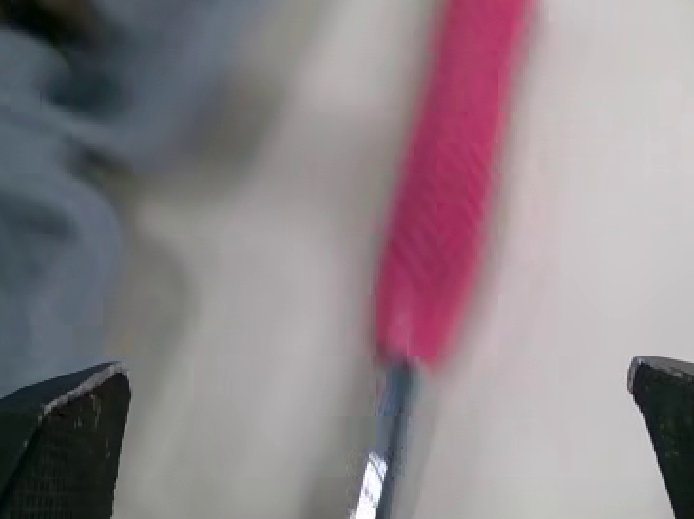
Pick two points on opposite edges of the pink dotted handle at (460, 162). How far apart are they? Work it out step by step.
Physical size ≈ 2.0 cm
Opposite edges: (410, 151), (493, 170)
Size in the image = √((493 − 410)² + (170 − 151)²) = 85 px
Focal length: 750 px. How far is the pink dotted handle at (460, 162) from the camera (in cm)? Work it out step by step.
Depth = focal length × physical size / size in the image = 750 × 2.0 / 85 = 17.6 cm
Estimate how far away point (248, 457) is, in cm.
15.3
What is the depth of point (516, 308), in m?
0.165
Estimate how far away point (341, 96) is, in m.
0.172
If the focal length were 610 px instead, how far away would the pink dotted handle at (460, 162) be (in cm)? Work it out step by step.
Depth = focal length × physical size / size in the image = 610 × 2.0 / 85 = 14.4 cm
